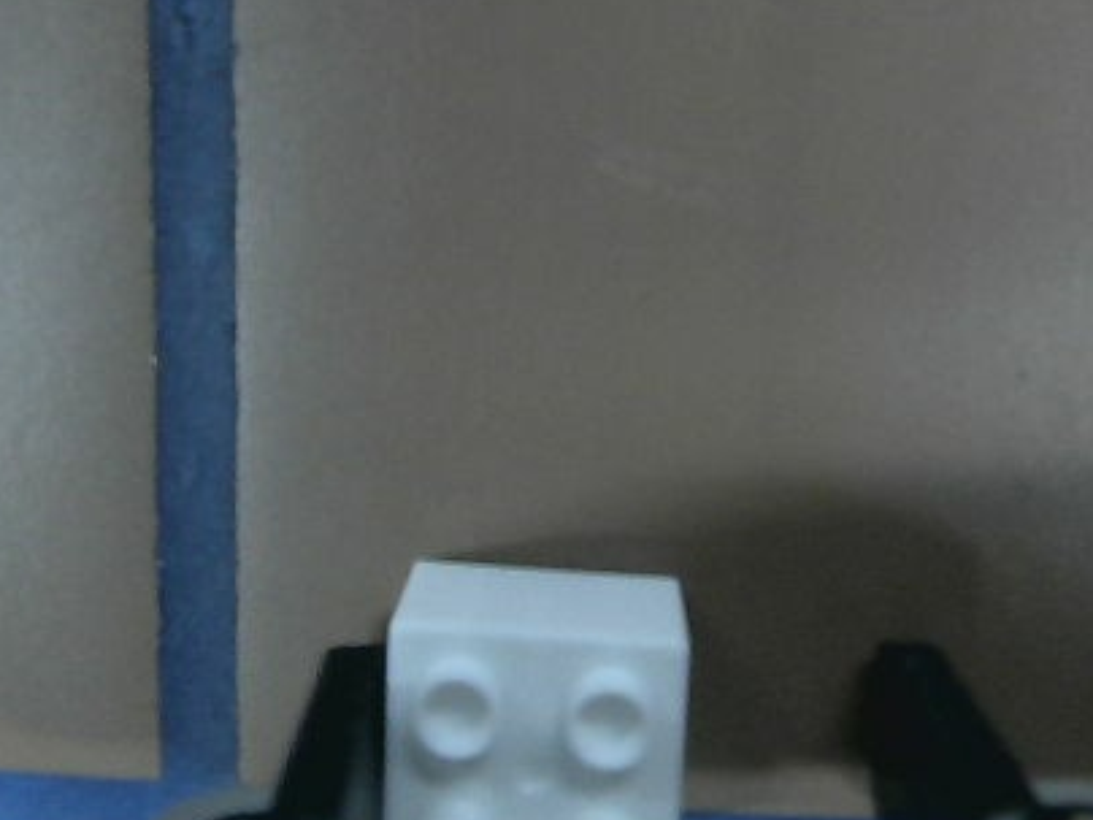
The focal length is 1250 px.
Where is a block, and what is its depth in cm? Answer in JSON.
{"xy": [534, 677], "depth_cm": 13.3}
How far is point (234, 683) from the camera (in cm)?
15.7
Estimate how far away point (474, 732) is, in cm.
13.2
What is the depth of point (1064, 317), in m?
0.146
